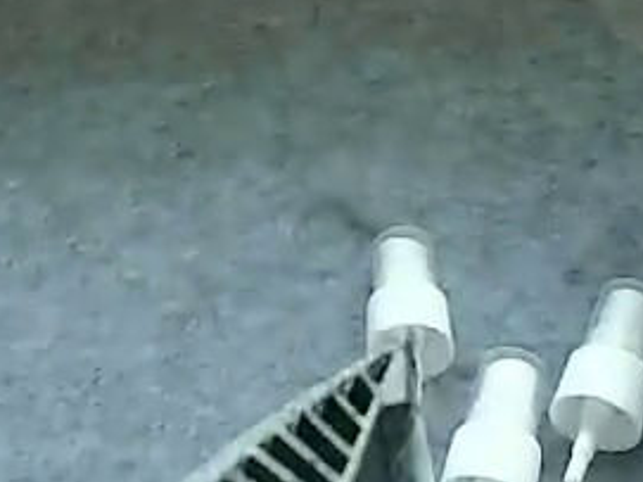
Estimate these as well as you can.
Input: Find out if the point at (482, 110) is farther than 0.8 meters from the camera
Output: no
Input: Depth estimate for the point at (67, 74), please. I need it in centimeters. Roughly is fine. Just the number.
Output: 40
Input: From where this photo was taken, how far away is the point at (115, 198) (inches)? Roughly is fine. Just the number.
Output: 14
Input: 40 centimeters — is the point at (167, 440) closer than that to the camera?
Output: yes
